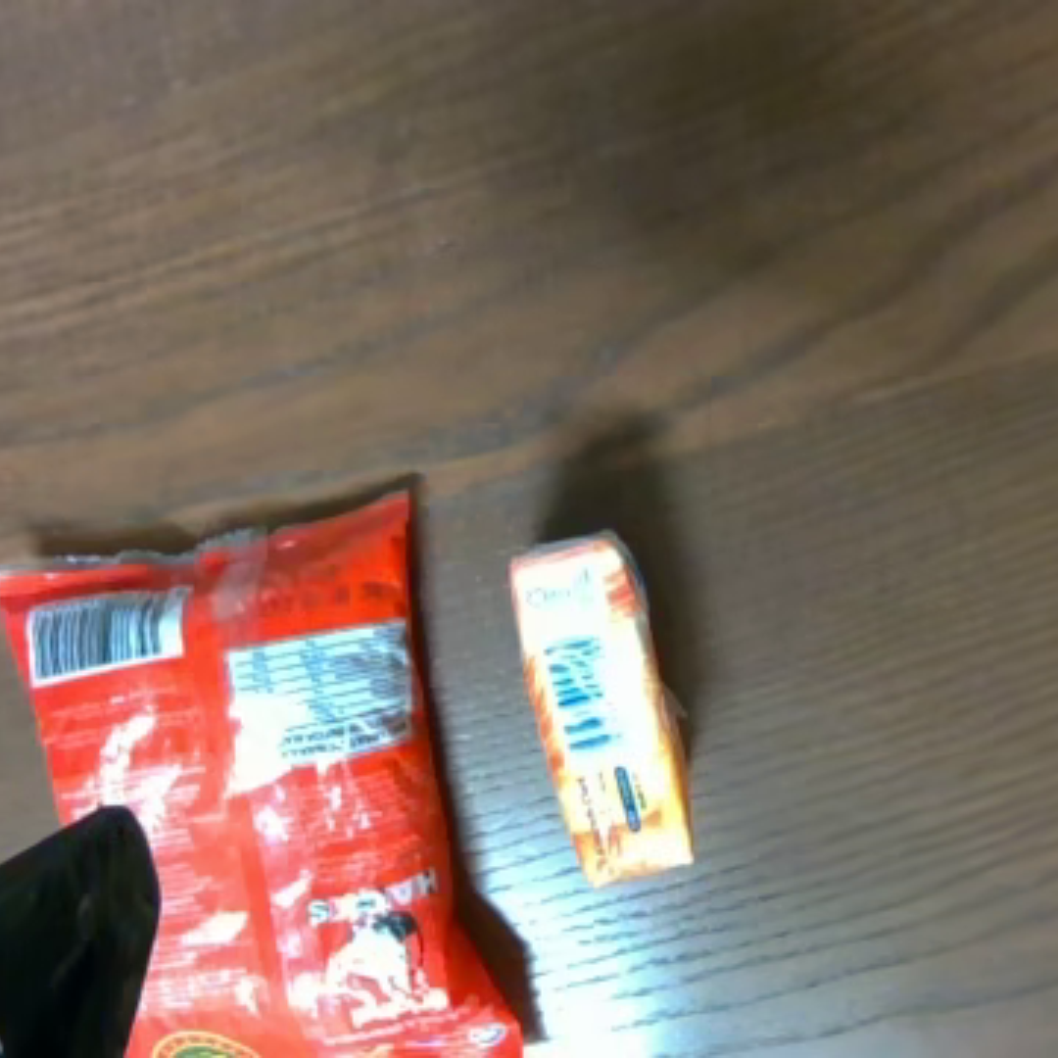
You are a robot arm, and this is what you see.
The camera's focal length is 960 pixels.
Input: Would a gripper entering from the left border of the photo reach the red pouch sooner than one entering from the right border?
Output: yes
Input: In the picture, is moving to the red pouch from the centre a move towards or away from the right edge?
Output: away from
